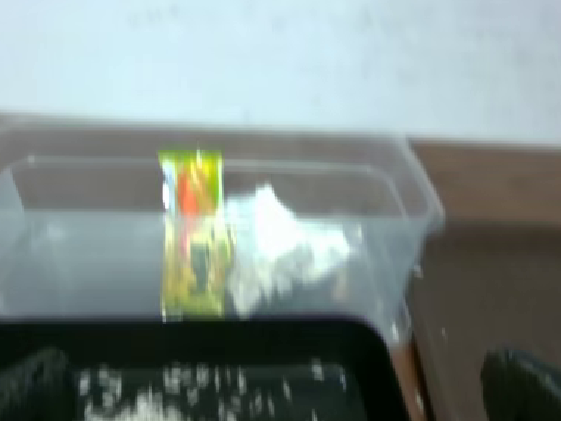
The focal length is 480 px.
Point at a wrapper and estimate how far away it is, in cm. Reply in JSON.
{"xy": [193, 233], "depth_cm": 27.6}
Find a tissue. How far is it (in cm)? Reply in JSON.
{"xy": [280, 256], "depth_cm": 29.0}
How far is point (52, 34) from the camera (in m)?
0.581
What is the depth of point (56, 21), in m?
0.572
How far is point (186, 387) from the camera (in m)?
0.293
